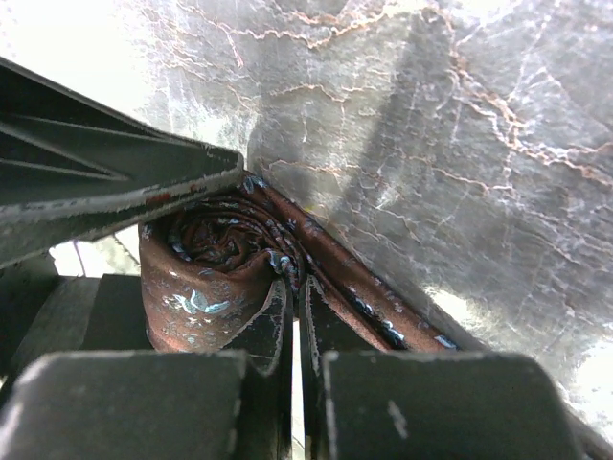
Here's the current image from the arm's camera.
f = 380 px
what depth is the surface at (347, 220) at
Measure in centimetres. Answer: About 12.4 cm
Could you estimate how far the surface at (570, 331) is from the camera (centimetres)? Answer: About 8.9 cm
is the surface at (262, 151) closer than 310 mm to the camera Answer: Yes
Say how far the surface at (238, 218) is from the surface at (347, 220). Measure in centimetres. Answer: About 4.1 cm
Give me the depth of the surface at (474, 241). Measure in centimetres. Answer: About 9.5 cm
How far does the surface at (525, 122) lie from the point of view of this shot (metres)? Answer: About 0.072 m
